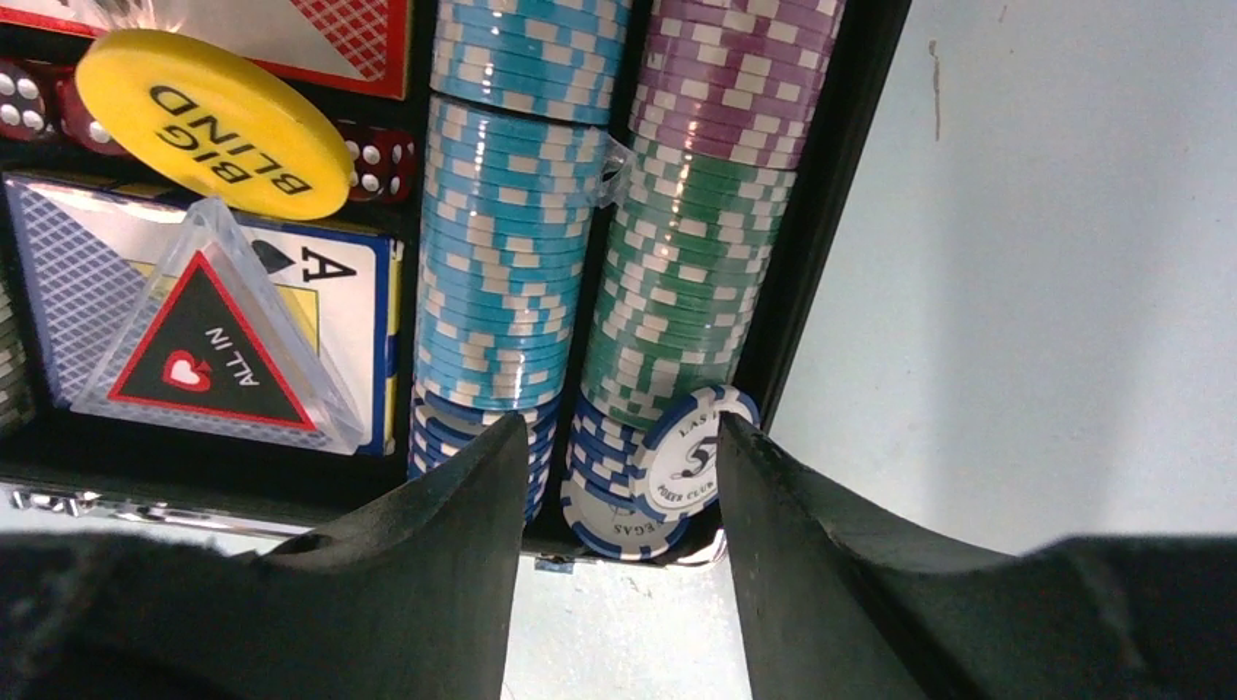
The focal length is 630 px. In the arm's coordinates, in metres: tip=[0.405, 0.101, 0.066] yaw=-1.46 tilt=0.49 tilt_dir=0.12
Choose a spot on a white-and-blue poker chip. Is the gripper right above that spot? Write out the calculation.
White-and-blue poker chip: pixel (620, 533)
Spot straight below the gripper: (621, 412)
Error right in the picture ≈ 0.000 m
Error up in the picture ≈ -0.040 m
Picture right, in the arm's axes = (cos(yaw), sin(yaw)) = (cos(-1.46), sin(-1.46)) = (0.111, -0.994)
Picture up, in the arm's axes = (-sin(yaw), cos(yaw)) = (0.994, 0.111)
Move = error right × picture right + error up × picture up = 0.000 × (0.111, -0.994) + (-0.040) × (0.994, 0.111) = (-0.040, -0.004) m
New position = tip + move = (0.405, 0.101) + (-0.040, -0.004) = (0.365, 0.097) m
Length of the move = √((-0.040)² + (-0.004)²) = 0.040 m
Lined up (within 0.02 m)? 0.040 ≥ 0.02, so no
